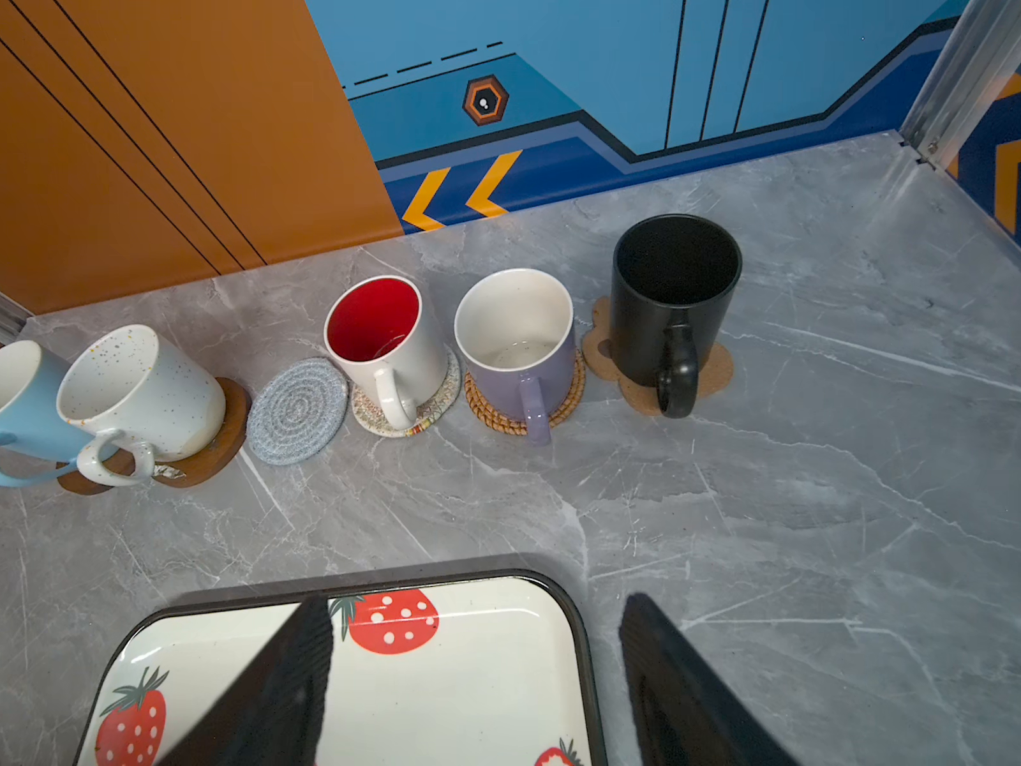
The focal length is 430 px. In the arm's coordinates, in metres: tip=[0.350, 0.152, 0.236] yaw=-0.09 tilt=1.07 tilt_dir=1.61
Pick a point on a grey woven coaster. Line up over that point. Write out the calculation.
Grey woven coaster: at (297, 410)
Spot straight below the gripper: (560, 655)
Error right in the picture ≈ -0.233 m
Error up in the picture ≈ 0.195 m
Picture right, in the arm's axes = (cos(yaw), sin(yaw)) = (cos(-0.09), sin(-0.09)) = (0.996, -0.090)
Picture up, in the arm's axes = (-sin(yaw), cos(yaw)) = (0.090, 0.996)
Move = error right · picture right + error up · picture up = -0.233 · (0.996, -0.090) + 0.195 · (0.090, 0.996) = (-0.215, 0.215) m
New position = tip + move = (0.350, 0.152) + (-0.215, 0.215) = (0.135, 0.367) m
Distance to move = √((-0.215)² + 0.215²) = 0.304 m
Lined up before the move (within 0.02 m)? 0.304 ≥ 0.02, so no
